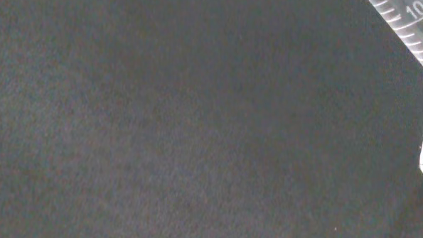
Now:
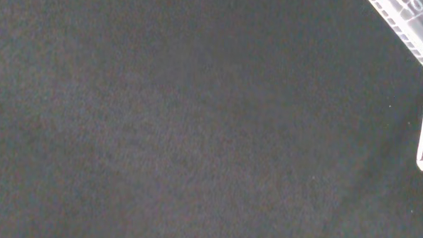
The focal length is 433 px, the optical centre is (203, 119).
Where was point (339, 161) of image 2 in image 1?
[364, 210]
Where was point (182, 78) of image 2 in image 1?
[188, 114]
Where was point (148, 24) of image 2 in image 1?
[154, 58]
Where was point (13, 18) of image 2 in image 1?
[21, 53]
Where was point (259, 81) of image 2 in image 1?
[270, 118]
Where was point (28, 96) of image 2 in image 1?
[29, 133]
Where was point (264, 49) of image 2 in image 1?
[275, 84]
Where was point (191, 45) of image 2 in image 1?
[198, 79]
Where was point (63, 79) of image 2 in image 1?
[66, 114]
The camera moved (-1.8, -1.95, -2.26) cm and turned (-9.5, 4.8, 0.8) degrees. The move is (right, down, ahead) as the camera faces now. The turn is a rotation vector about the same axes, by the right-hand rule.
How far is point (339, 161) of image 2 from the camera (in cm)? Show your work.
Same point in image 1: (364, 210)
Lens distortion: small
With the camera's turn undone = (364, 210) rotated by (9.5, -4.8, -0.8) degrees = (322, 134)
Disparity in y = 134 - 161 = -27 px
Pixels from centre = 134 - 119 = 15 px
Depth = (focal length * move down - pixels from centre * move ahead) / disparity = (433 * (-1.95) - 15 * (-2.26)) / (-27) = (-844.35 - (-33.9)) / (-27) = -810.45 / (-27) = 30.0 cm
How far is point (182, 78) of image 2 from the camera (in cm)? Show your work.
Same point in image 1: (188, 114)
Lens distortion: small
With the camera's turn undone = (188, 114) rotated by (9.5, -4.8, -0.8) degrees = (150, 42)
Disparity in y = 42 - 78 = -36 px
Pixels from centre = 42 - 119 = -77 px
Depth = (focal length * move down - pixels from centre * move ahead) / disparity = (433 * (-1.95) - (-77) * (-2.26)) / (-36) = (-844.35 - 174.02) / (-36) = -1018.37 / (-36) = 28.3 cm
